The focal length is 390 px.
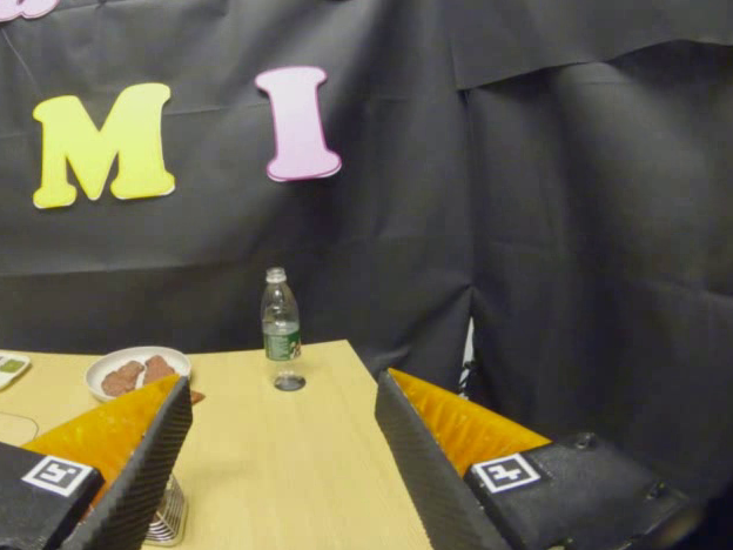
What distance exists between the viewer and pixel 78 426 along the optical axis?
8.4 cm

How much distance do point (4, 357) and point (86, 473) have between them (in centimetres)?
82.9

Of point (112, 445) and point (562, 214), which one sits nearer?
point (112, 445)

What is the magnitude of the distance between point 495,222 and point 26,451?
92.5cm

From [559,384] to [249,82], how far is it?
40.50 inches

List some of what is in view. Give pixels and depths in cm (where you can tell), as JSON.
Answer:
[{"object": "holder", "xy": [168, 515]}, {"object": "wooden table", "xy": [288, 461], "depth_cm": 41.9}]

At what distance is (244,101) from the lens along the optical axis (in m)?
0.713

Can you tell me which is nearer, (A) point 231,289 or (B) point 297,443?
(B) point 297,443

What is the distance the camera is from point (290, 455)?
431 millimetres

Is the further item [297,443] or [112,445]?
[297,443]

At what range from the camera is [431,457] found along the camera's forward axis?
0.094 m

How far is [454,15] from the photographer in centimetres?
76.1

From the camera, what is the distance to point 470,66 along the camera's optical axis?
791 millimetres

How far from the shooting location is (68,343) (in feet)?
2.210

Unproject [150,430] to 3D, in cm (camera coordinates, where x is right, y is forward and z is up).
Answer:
(-6.2, 9.4, -5.8)

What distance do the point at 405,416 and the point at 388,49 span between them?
37.06 inches

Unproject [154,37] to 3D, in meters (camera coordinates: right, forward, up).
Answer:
(-0.457, 0.597, 0.620)

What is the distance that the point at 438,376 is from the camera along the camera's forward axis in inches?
42.40
